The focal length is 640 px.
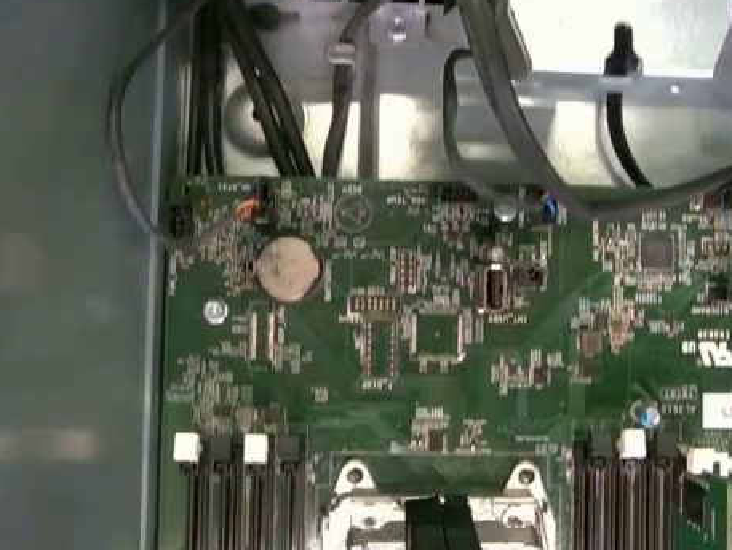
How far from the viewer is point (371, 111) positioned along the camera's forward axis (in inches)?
8.83

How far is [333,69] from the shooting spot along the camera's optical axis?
228mm

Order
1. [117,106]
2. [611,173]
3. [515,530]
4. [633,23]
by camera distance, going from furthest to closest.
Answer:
[611,173] > [515,530] > [117,106] > [633,23]

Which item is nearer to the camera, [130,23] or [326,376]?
[130,23]

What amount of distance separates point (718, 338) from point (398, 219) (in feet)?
0.377

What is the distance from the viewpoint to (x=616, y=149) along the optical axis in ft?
0.702

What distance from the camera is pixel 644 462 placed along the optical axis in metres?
0.199

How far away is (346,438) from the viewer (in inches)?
8.15

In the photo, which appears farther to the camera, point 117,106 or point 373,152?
point 373,152

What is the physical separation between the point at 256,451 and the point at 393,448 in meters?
0.045

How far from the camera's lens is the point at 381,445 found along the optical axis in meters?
0.207

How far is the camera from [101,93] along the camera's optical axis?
6.42 inches

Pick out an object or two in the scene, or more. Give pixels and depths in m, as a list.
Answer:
- motherboard (438,341): 0.208 m

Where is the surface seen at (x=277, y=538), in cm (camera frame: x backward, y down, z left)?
(-20.4, 8.4, 2.8)

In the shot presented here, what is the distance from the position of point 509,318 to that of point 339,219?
0.212ft

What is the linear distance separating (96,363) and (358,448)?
8.5cm

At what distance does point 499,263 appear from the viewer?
197 mm

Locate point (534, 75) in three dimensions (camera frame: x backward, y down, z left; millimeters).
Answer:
(-131, -42, -36)
